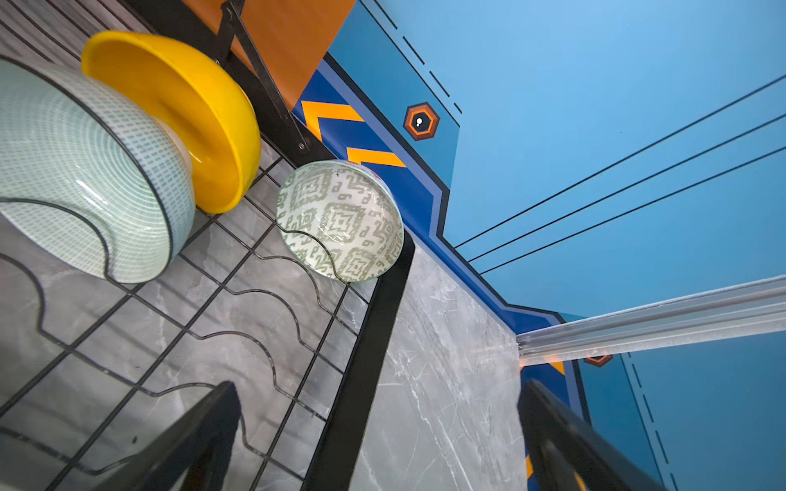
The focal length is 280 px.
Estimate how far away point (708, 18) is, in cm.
23.4
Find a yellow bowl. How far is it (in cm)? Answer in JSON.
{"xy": [156, 70], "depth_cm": 18.0}
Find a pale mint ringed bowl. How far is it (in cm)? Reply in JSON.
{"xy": [88, 156], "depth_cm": 17.0}
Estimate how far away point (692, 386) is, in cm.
37.4
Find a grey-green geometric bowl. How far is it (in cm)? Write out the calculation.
Position in the image: (337, 201)
Endpoints: (283, 239), (395, 203)
Apparent size = sqrt((395 - 283)**2 + (239 - 203)**2) = 118 px
True size ~ 11.2 cm
Depth = focal length * true size / apparent size = 280 * 11.2 / 118 = 26.6 cm
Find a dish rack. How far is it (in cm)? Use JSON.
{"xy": [102, 382], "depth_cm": 16.4}
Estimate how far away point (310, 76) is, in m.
0.356
